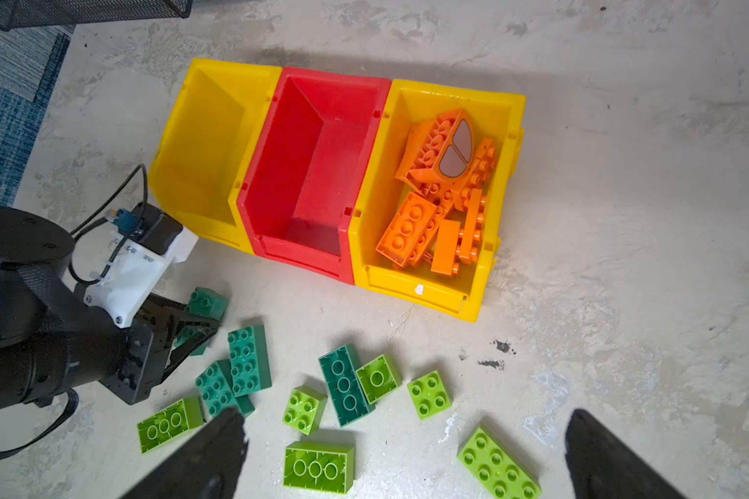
Give me the side offset to the red container seen at 301,185, measured from the fingertips. Round it. Spell it out.
Answer: Twelve centimetres to the left
Give me the side offset to the teal brick seen at 246,340, measured from the fingertips. Round it. Spell it out.
Answer: Seventeen centimetres to the left
How far to go forward till I'm level with the red container seen at 301,185? Round it. Spell it out.
Answer: Thirty-two centimetres
How deep is the teal brick seen at 246,340 relative to the fingertips, in the gripper's pointing direction? Round it. Spell it out.
Answer: Twenty-one centimetres
Camera frame question: should the TCP go up or down to point at the yellow bin seen at 418,102?
Answer: Up
Along the approach direction, how far must the gripper still advance to reach the yellow bin seen at 418,102? Round it. Spell it out.
Answer: Twenty-seven centimetres
